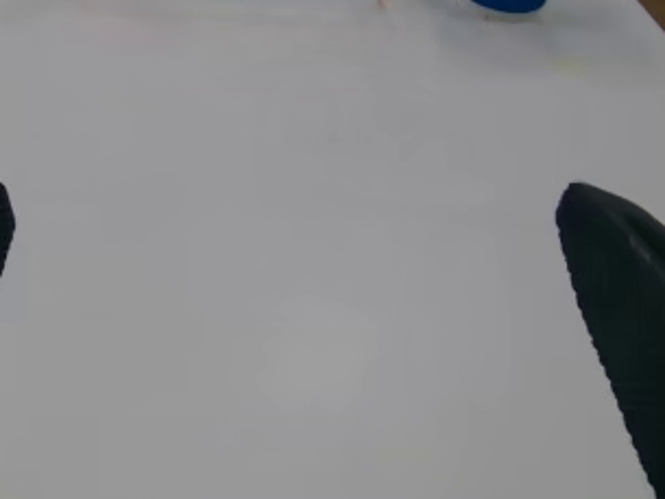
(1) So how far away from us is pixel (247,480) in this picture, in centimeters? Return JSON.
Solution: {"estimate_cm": 24.4}
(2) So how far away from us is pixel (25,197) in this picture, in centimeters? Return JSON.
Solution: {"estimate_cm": 31.9}
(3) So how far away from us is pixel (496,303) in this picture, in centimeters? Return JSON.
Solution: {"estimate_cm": 32.1}
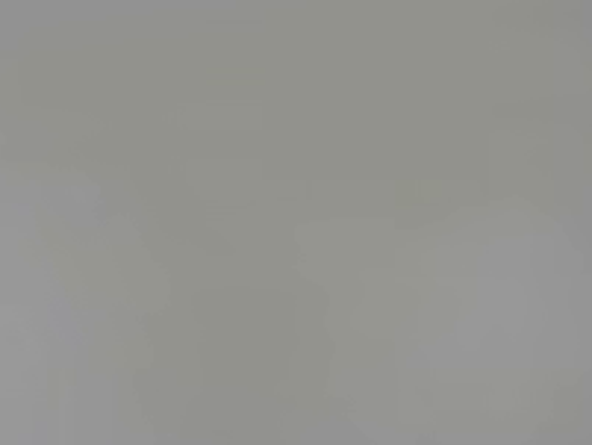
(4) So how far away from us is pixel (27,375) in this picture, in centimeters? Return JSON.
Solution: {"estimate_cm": 25.8}
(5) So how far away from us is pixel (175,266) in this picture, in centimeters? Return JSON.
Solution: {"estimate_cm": 28.6}
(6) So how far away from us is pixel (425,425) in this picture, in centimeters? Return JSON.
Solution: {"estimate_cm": 26.0}
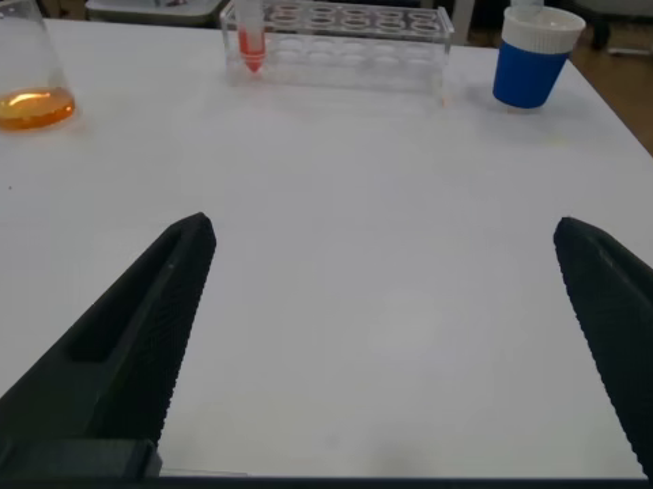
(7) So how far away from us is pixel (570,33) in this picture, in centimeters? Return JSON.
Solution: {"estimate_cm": 40.9}
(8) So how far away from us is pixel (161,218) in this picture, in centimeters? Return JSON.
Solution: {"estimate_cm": 34.4}
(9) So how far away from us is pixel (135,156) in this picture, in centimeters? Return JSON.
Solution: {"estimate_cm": 40.2}
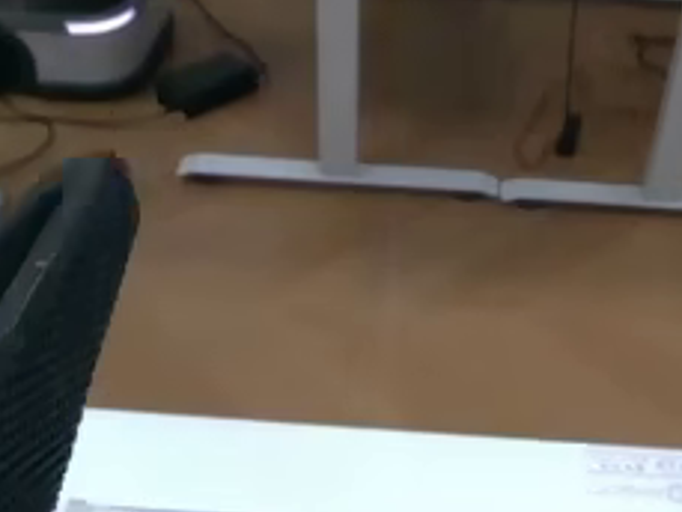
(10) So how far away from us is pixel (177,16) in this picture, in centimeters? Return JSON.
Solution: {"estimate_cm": 236.7}
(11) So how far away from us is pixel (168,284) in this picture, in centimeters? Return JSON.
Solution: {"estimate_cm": 160.6}
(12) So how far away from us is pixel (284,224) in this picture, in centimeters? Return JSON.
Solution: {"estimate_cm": 172.5}
